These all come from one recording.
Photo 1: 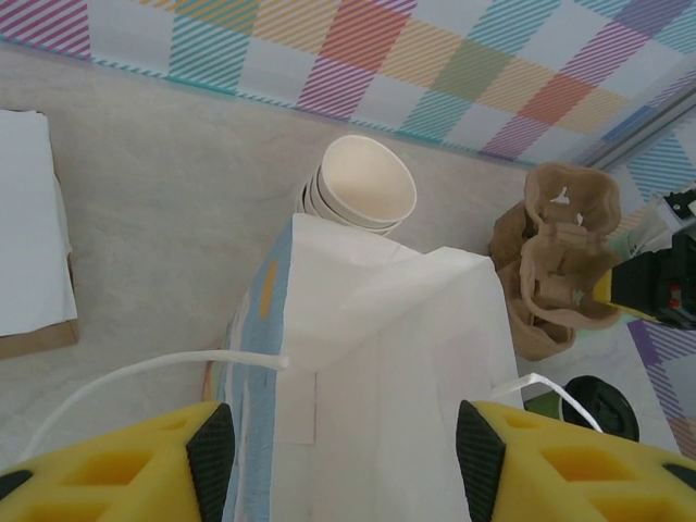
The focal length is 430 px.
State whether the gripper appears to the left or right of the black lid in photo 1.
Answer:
left
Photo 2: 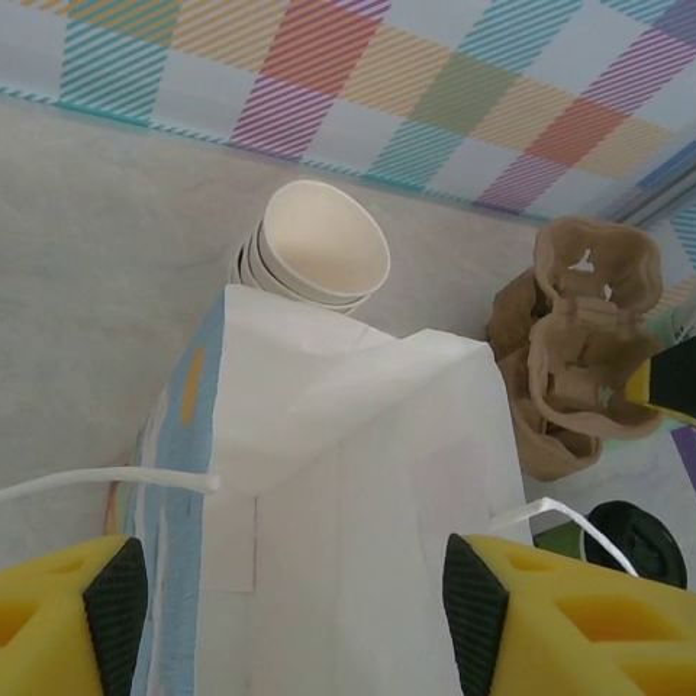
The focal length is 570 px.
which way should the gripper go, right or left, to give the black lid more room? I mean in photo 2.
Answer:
left
